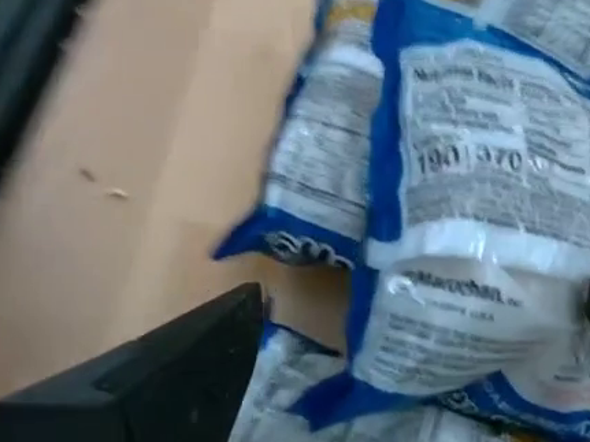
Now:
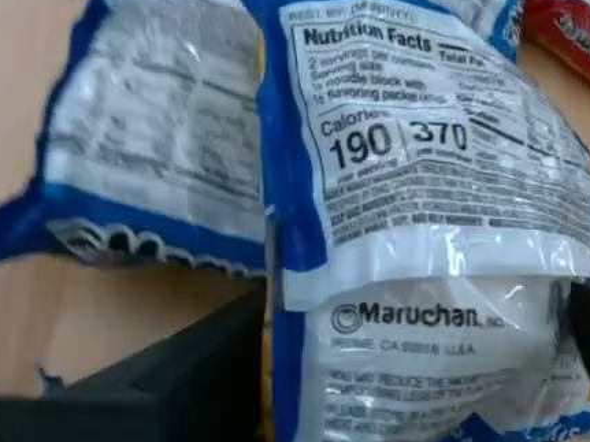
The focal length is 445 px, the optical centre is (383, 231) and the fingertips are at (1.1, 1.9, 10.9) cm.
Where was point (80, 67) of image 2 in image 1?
[287, 127]
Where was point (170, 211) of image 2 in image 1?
[339, 229]
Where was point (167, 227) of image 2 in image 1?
[337, 241]
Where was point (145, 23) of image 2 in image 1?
[330, 95]
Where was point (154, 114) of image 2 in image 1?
[333, 161]
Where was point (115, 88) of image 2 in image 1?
[309, 142]
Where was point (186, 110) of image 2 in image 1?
[354, 157]
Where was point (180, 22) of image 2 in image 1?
[353, 93]
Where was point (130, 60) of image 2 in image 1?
[319, 122]
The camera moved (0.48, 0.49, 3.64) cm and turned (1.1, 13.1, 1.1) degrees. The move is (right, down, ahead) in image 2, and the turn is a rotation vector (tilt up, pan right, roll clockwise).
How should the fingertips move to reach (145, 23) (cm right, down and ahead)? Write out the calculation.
In image 1: (330, 95)
Lens distortion: small
Without the rotation = (330, 95) rotated by (-1.1, -13.1, -1.1) degrees = (220, 99)
Parallax in y = 99 - 23 = 76 px
Pixels from centre = 99 - 231 = -132 px
Depth = (focal length * move down - pixels from centre * move ahead) / parallax = (445 * 0.49 - (-132) * 3.64) / 76 = (218.05 - (-480.48)) / 76 = 698.53 / 76 = 9.2 cm
Right of the camera = (x - centre x) * depth / focal length = (145 - 383) * 9.2 / 445 = -4.9 cm
Down from the camera = (y - centre y) * depth / focal length = (23 - 231) * 9.2 / 445 = -4.3 cm
From the fingertips = (right, down, depth) - fingertips = (-4.9, -4.3, 9.2) - (1.1, 1.9, 10.9) = (-6.0, -6.2, -1.7) cm
Between the fingers? no
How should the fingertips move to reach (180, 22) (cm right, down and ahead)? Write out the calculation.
In image 1: (353, 93)
Lens distortion: small
Without the rotation = (353, 93) rotated by (-1.1, -13.1, -1.1) degrees = (245, 98)
Parallax in y = 98 - 22 = 76 px
Pixels from centre = 98 - 231 = -133 px
Depth = (focal length * move down - pixels from centre * move ahead) / parallax = (445 * 0.49 - (-133) * 3.64) / 76 = (218.05 - (-484.12)) / 76 = 702.17 / 76 = 9.2 cm
Right of the camera = (x - centre x) * depth / focal length = (180 - 383) * 9.2 / 445 = -4.2 cm
Down from the camera = (y - centre y) * depth / focal length = (22 - 231) * 9.2 / 445 = -4.3 cm
From the fingertips = (right, down, depth) - fingertips = (-4.2, -4.3, 9.2) - (1.1, 1.9, 10.9) = (-5.3, -6.2, -1.7) cm
Between the fingers? no
